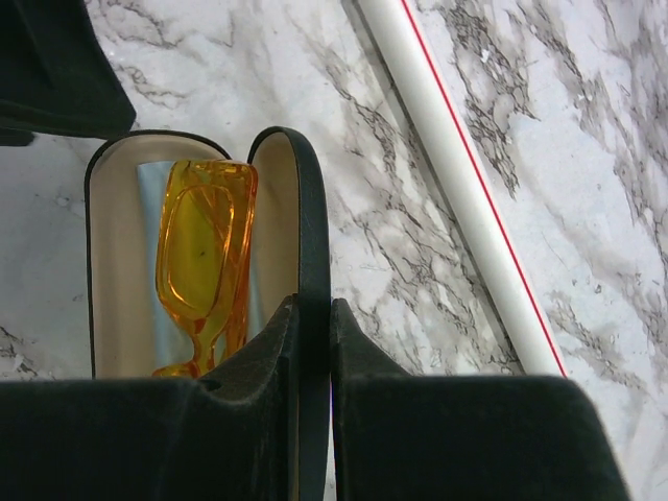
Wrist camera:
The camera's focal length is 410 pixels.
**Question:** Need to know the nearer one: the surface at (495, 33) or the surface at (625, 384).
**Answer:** the surface at (495, 33)

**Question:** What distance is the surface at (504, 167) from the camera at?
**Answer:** approx. 26.5 cm

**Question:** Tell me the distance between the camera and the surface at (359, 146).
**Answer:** approx. 22.8 cm

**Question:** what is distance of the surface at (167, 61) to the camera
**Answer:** approx. 19.2 cm

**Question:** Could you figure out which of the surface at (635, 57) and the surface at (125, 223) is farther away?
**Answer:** the surface at (635, 57)

